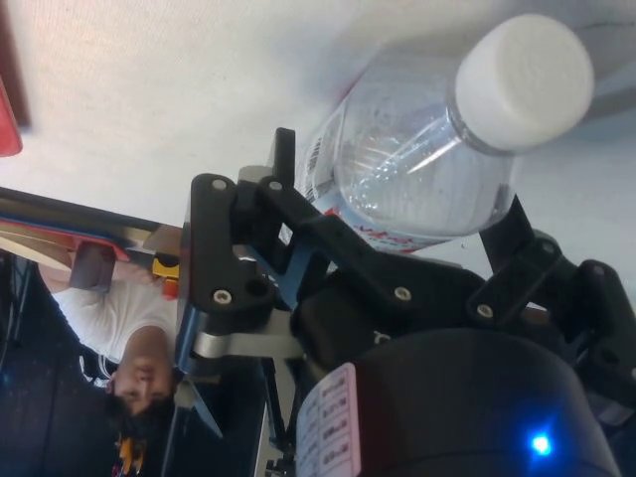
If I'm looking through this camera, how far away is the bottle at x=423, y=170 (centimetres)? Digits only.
18.6

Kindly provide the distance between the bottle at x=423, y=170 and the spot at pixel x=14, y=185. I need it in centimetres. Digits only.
49.6

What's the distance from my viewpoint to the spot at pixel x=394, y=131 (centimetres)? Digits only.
18.9

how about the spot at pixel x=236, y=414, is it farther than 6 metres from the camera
no

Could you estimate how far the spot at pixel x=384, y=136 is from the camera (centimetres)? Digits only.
19.3

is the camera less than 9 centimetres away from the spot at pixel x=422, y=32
no

